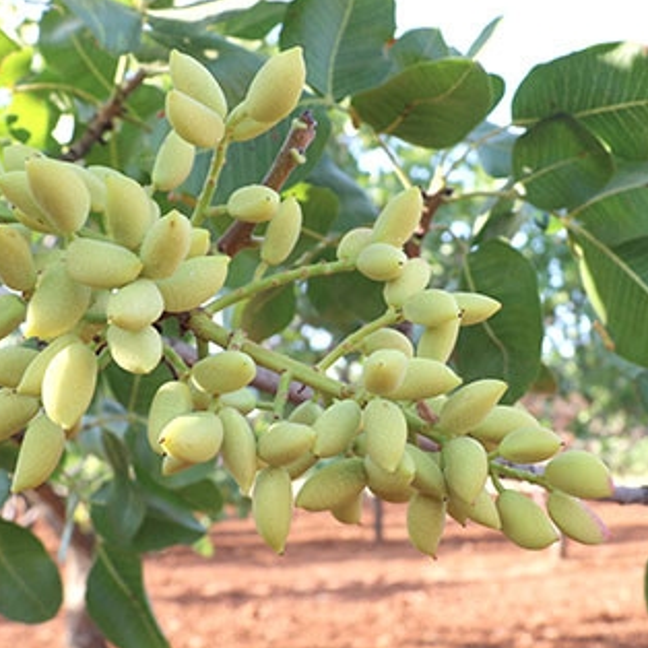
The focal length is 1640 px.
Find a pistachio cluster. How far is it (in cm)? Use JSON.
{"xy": [215, 409], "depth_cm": 43.1}
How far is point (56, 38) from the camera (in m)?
0.708
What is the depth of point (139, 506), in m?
0.787
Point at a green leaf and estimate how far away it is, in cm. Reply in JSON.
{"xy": [616, 95], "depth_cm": 60.5}
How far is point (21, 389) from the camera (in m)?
0.424
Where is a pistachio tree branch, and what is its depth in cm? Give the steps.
Location: (273, 178)
Opposite edges: (225, 254), (312, 116)
Size in the image = sqrt((312 - 225)^2 + (254 - 116)^2) = 163 px
True size: about 4.8 cm
Distance from the camera = focal length * true size / size in the image = 1640 * 4.8 / 163 = 48.3 cm
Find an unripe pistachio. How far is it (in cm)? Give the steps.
Location: (69, 384)
Opposite edges: (58, 424), (79, 343)
Size in the image = sqrt((79 - 58)^2 + (424 - 343)^2) = 84 px
True size: about 2.1 cm
Distance from the camera = focal length * true size / size in the image = 1640 * 2.1 / 84 = 41.0 cm
